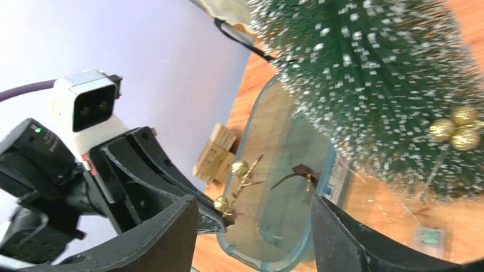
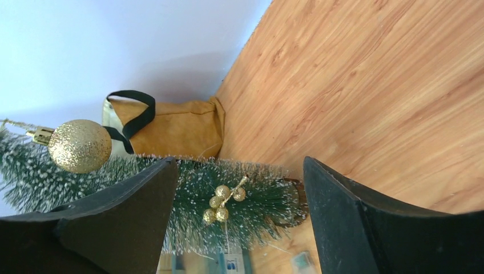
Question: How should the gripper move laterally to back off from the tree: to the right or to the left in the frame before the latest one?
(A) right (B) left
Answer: B

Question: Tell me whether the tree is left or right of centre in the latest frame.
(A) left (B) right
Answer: A

